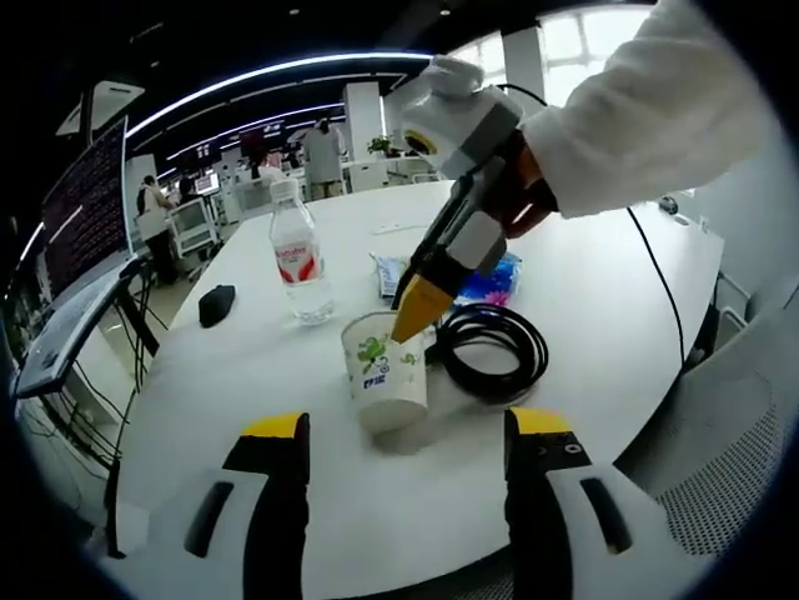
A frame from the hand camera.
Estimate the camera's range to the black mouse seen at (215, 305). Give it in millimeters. 335 millimeters
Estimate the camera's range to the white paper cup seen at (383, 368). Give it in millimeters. 182 millimeters
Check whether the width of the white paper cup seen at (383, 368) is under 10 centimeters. Yes
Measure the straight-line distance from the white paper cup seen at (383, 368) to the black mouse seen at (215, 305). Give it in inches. 12.8 inches
